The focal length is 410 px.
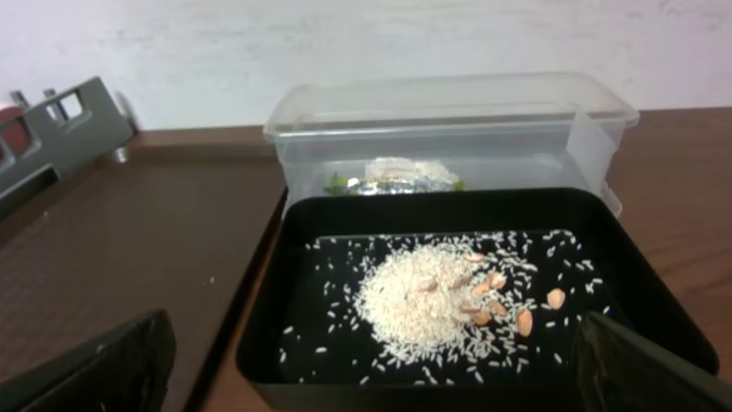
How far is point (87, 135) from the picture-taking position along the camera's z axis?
0.551 m

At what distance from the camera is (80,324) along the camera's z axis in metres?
0.325

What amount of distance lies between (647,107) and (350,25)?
42.7 centimetres

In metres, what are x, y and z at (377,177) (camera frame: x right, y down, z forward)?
(0.011, -0.026, 0.368)

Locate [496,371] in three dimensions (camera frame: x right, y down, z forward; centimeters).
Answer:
(8.4, 10.6, 26.2)

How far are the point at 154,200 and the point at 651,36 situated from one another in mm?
646

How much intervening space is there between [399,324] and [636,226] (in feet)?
0.797

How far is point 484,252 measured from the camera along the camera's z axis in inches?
13.93

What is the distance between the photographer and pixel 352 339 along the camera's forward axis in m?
0.291

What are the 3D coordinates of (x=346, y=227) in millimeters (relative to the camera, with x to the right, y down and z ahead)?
(-18, 20, 383)

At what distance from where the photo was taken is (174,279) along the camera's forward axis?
14.08 inches

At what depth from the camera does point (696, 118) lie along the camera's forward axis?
1.740 feet

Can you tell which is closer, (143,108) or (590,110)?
(590,110)

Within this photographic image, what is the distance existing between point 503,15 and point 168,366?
1.799 ft

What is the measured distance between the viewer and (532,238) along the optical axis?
363 mm

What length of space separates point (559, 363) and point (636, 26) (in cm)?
46.3

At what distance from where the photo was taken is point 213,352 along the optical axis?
0.292 m

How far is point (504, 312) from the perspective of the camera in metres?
0.296

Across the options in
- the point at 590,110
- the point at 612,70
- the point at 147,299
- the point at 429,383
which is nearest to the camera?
the point at 429,383

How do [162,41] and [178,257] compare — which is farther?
[162,41]

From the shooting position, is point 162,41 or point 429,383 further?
point 162,41

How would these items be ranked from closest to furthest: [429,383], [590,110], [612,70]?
[429,383]
[590,110]
[612,70]

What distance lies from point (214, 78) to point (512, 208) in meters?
0.461
